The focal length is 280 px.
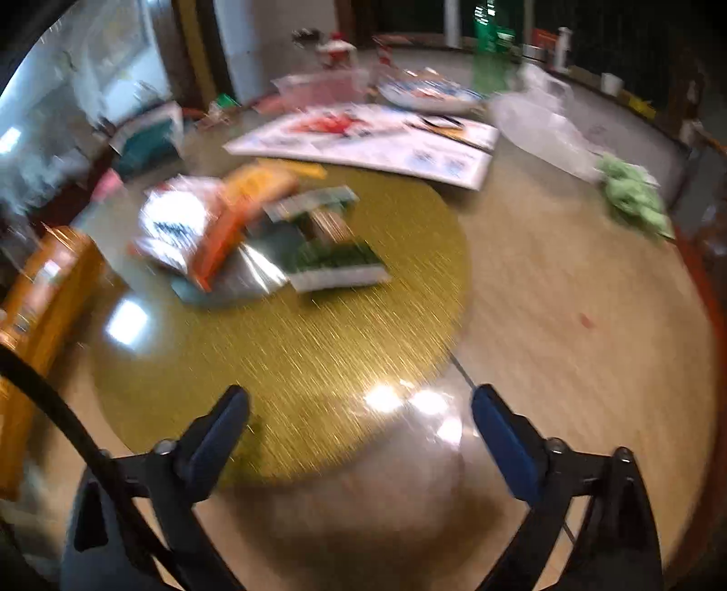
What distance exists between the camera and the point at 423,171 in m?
0.226

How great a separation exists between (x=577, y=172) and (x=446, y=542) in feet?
1.223

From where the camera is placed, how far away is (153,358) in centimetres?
14.7

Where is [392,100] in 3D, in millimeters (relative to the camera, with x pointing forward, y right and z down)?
(353, 51, -328)

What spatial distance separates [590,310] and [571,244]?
7.0cm

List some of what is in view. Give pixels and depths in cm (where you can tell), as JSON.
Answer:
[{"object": "orange snack packet", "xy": [218, 232], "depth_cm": 15.5}, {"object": "black cable", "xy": [59, 408]}]

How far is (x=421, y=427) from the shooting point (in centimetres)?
13.2

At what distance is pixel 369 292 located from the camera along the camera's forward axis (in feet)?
0.526

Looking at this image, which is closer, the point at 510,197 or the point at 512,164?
the point at 510,197

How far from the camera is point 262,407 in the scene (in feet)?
0.420

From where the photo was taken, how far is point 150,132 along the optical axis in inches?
10.87

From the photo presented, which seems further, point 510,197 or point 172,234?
point 510,197

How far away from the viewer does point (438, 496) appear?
11.1cm

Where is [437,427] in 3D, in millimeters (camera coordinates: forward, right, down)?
(131, 40, 61)

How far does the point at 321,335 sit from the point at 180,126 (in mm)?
405

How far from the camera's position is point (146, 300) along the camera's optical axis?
0.176 meters

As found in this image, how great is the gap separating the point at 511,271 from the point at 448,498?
0.154m
